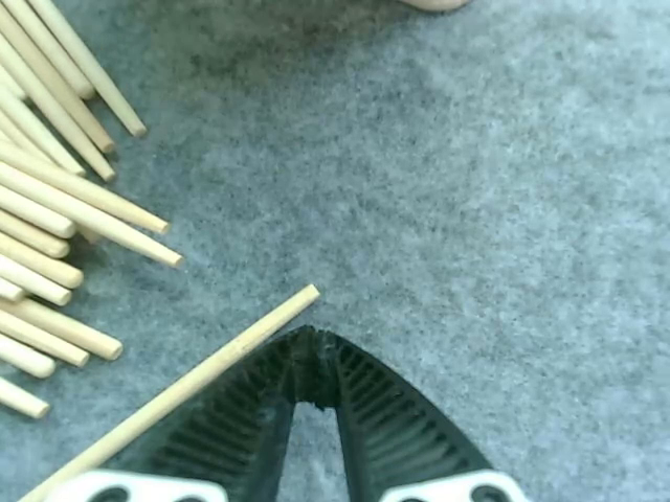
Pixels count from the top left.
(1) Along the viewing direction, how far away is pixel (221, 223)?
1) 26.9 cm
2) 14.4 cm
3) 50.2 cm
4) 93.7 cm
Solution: 2
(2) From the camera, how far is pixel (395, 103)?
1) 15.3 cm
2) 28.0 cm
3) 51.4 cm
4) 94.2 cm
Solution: 1
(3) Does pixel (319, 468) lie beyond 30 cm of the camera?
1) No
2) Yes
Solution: 1
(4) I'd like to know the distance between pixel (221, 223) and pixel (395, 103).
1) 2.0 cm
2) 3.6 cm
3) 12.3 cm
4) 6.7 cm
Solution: 4
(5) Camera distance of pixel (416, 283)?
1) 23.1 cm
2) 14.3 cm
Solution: 2
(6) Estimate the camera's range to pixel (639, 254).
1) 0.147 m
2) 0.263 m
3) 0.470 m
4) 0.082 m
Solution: 1
